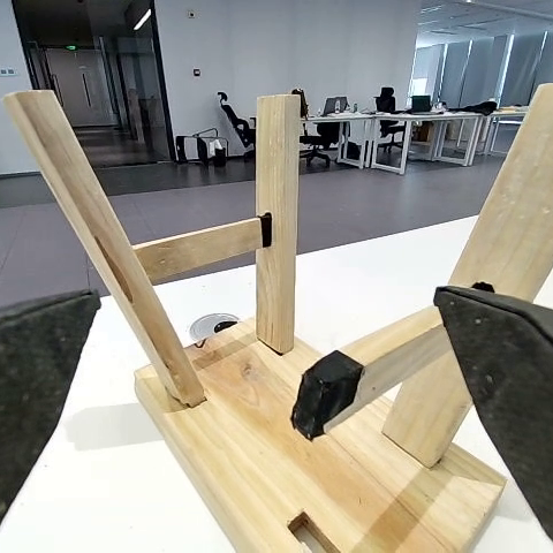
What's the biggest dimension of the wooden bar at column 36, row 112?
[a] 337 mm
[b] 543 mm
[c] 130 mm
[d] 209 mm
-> d
